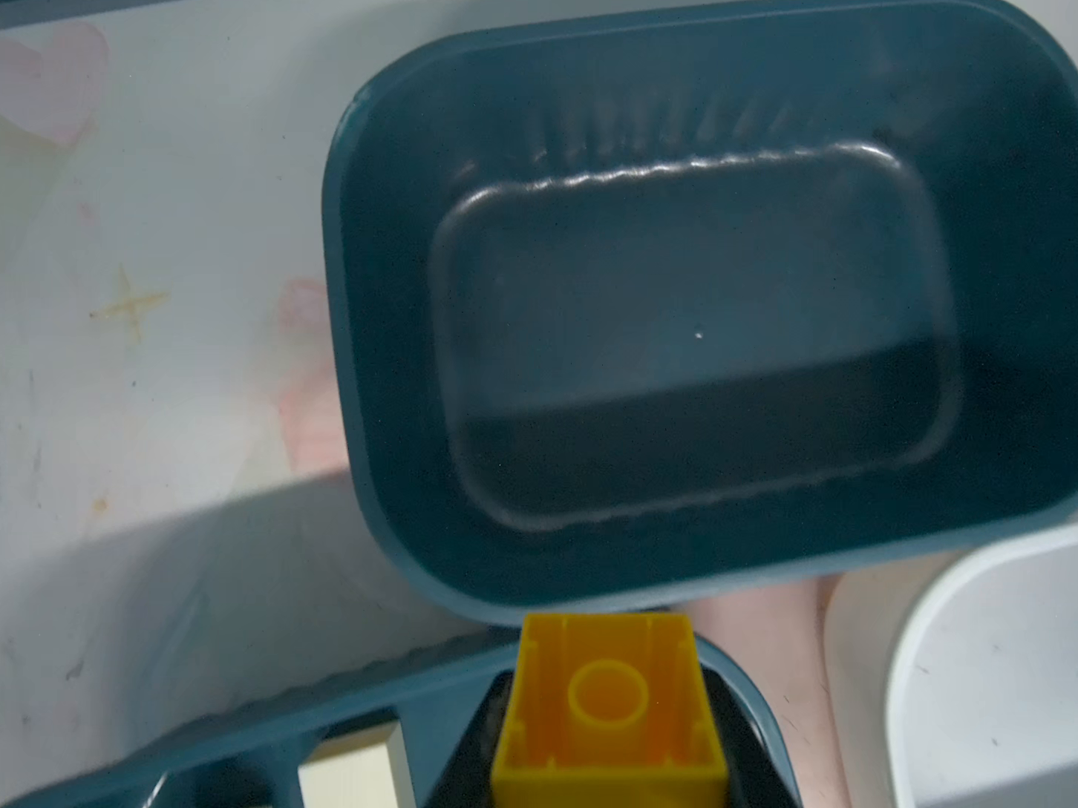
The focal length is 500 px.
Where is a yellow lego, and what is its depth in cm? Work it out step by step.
Location: (610, 728)
Edges: (506, 710), (710, 710)
Size in the image = 710 - 506 = 204 px
Actual size: about 3.1 cm
Depth = focal length * actual size / size in the image = 500 * 3.1 / 204 = 7.6 cm
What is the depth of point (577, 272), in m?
0.21
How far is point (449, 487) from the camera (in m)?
0.20
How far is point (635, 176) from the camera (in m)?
0.22
